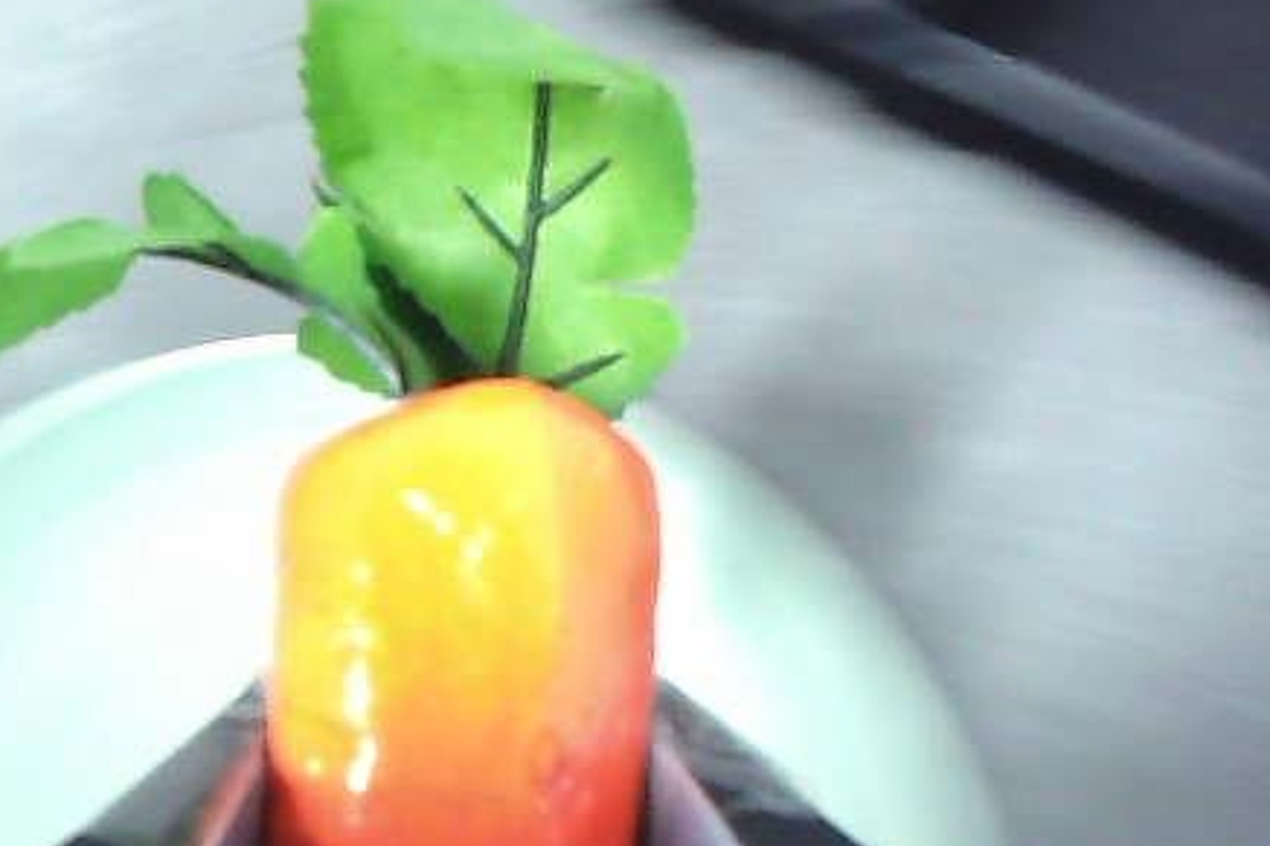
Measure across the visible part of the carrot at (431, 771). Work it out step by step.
True span ~ 3.1 cm
Opposite edges: (271, 765), (640, 779)
Span in the image = sqrt((640 - 271)**2 + (779 - 765)**2) = 369 px
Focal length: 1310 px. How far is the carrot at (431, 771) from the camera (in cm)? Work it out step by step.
Distance from the camera = focal length * true span / span in the image = 1310 * 3.1 / 369 = 11.0 cm
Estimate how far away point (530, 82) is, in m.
0.13
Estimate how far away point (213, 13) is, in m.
0.31
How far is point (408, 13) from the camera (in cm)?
13.0
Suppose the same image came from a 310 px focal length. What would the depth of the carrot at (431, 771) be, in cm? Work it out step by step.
Distance from the camera = focal length * true span / span in the image = 310 * 3.1 / 369 = 2.6 cm
